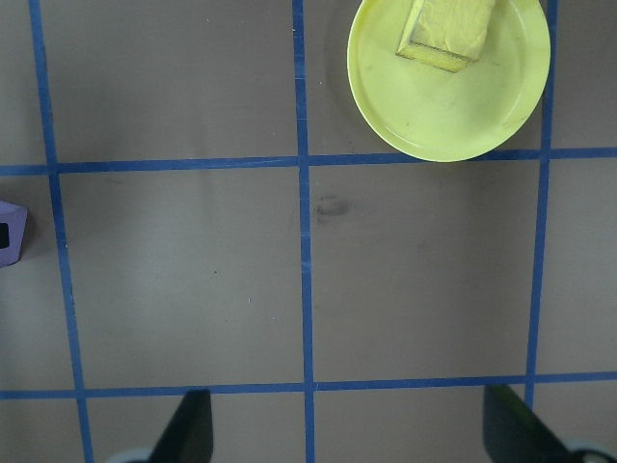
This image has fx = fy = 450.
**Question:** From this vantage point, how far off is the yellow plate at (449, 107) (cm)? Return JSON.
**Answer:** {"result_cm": 42.5}

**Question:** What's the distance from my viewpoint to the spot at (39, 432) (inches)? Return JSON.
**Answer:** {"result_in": 19.0}

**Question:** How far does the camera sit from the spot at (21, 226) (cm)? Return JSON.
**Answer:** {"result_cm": 43.5}

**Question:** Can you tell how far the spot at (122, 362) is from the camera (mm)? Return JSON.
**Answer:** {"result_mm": 470}

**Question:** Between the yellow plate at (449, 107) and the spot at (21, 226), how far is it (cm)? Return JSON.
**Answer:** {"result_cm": 43.1}

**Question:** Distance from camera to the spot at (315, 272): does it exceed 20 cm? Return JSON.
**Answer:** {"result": true}

